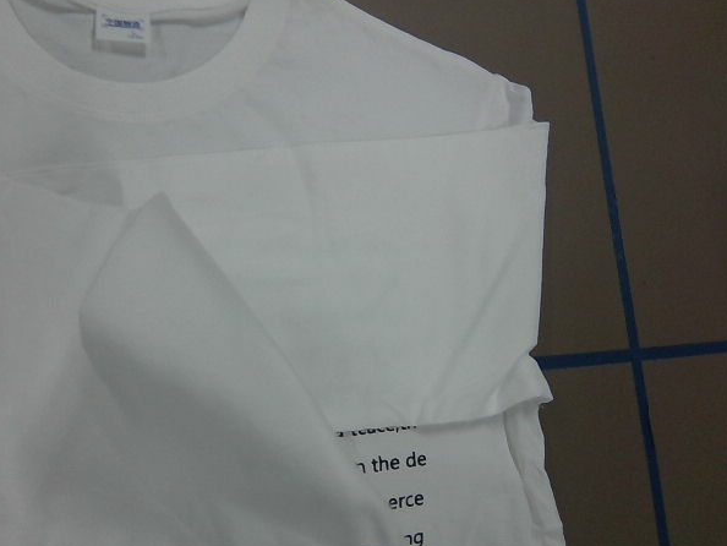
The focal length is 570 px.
| front-most of pixel (627,404), pixel (170,11) | pixel (170,11) |
